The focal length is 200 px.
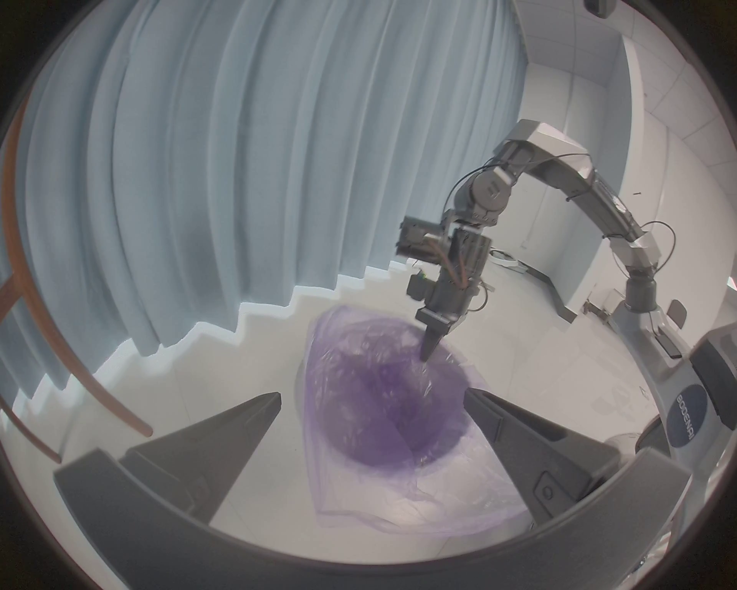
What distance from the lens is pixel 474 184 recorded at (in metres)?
0.214

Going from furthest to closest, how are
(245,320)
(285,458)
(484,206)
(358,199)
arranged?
(358,199) → (245,320) → (285,458) → (484,206)

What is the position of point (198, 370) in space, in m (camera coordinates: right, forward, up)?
(-0.423, 0.382, -0.188)

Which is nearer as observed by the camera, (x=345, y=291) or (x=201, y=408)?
(x=201, y=408)

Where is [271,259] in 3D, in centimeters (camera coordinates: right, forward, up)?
(-28.1, 53.5, 10.3)

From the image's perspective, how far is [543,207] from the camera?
1.674 meters

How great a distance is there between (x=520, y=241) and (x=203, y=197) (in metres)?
2.798

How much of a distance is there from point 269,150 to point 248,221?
0.192 metres

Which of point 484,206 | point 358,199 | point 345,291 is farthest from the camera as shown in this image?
point 345,291

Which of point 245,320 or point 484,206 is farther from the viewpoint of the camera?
point 245,320

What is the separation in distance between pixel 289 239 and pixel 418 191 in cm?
69.8

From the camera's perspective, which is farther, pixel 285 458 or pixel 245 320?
pixel 245 320

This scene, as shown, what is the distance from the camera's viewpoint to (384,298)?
0.853 meters

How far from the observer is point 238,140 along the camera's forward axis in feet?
1.140

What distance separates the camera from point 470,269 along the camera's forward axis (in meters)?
0.241

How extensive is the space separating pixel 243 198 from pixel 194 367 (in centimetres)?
44.9

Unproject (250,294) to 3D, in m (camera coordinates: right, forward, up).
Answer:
(-0.381, 0.587, 0.002)

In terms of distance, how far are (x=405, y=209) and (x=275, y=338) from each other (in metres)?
0.754

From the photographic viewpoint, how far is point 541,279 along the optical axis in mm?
1973

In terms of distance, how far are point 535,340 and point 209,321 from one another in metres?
1.369

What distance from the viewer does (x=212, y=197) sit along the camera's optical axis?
0.303 m

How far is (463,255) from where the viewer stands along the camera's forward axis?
0.239 meters

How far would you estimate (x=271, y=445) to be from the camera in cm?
30.8
